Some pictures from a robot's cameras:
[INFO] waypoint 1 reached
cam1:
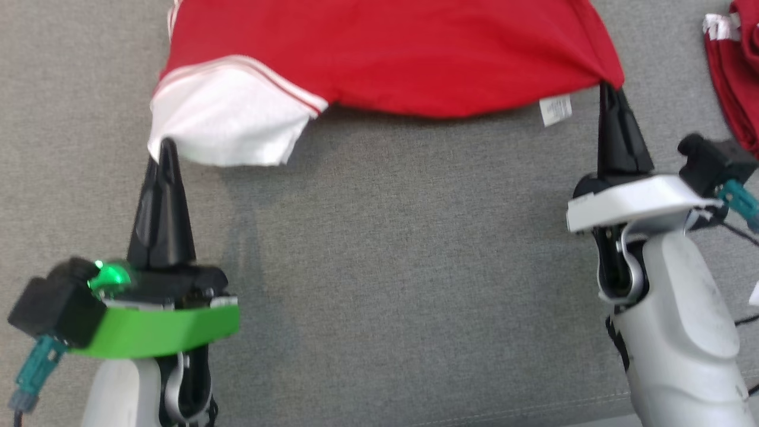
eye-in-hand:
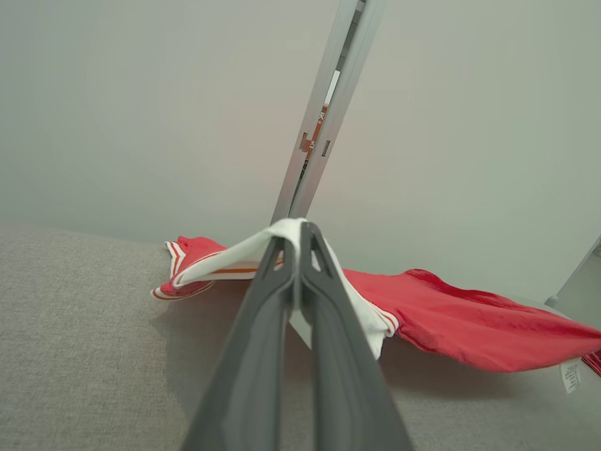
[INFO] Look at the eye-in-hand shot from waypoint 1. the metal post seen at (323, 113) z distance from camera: 60.9 cm
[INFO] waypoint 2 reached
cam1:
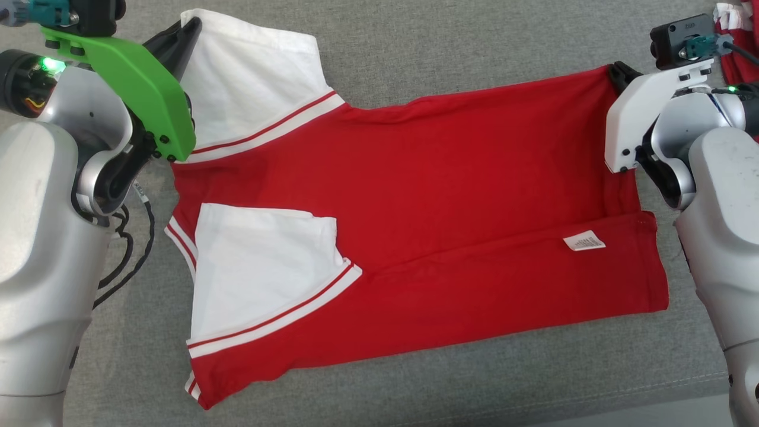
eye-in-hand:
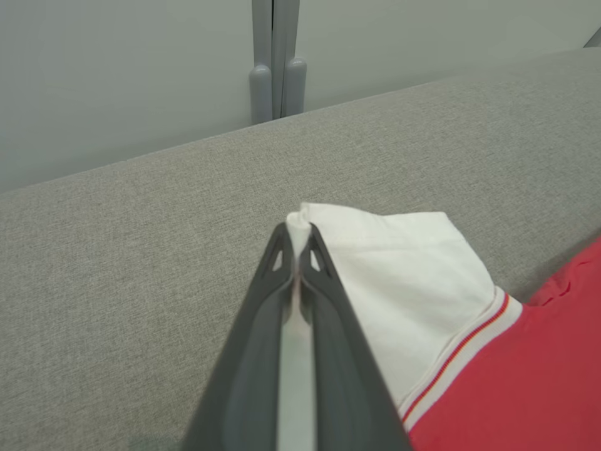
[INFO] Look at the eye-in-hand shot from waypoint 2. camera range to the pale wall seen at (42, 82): 38.4 cm
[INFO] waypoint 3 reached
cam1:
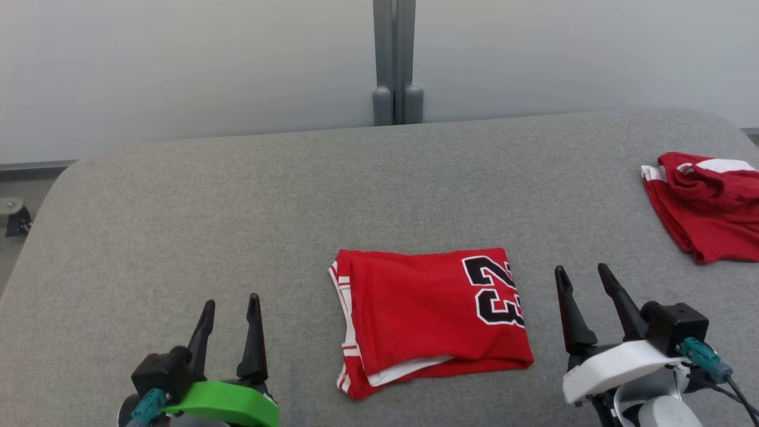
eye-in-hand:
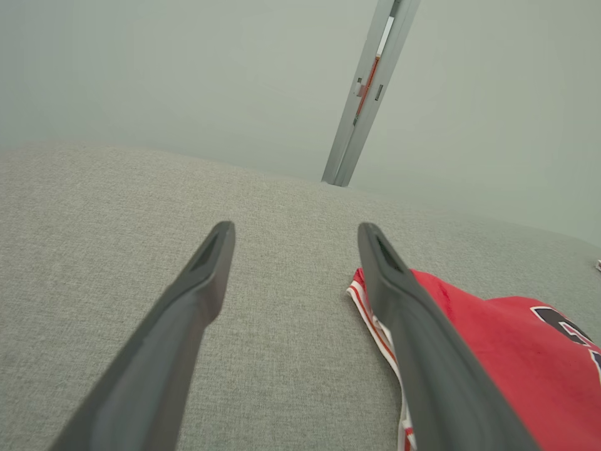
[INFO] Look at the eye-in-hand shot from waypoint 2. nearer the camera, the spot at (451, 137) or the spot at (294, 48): The spot at (451, 137)
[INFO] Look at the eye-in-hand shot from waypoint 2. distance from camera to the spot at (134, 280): 19.1 cm
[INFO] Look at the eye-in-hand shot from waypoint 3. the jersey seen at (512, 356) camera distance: 21.1 cm
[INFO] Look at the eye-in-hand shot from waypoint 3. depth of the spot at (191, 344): 7.1 cm
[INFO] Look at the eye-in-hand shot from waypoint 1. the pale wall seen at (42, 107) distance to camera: 48.3 cm
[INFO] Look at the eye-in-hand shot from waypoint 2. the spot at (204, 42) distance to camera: 43.5 cm
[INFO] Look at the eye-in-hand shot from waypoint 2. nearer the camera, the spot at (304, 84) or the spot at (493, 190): The spot at (493, 190)
